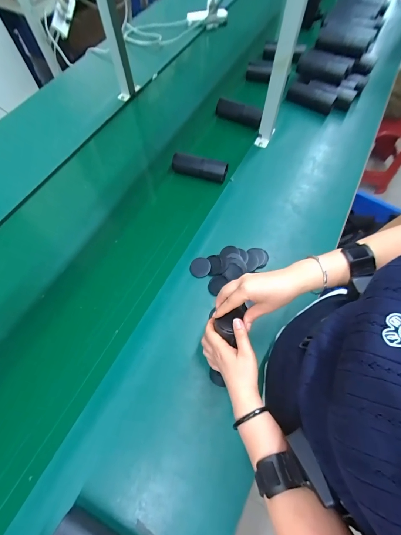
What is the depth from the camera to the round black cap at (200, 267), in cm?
63.5
